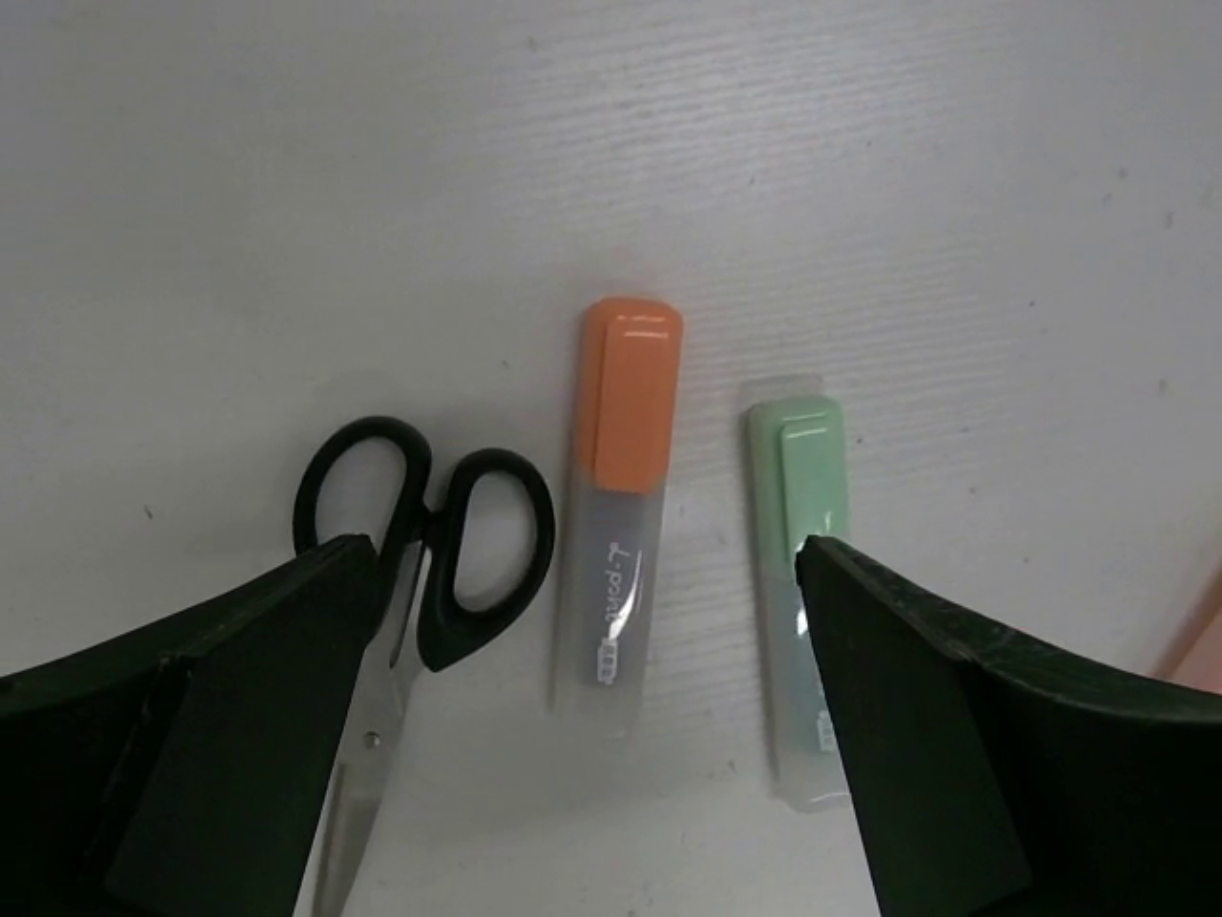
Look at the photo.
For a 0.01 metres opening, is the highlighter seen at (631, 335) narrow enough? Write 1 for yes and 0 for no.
0
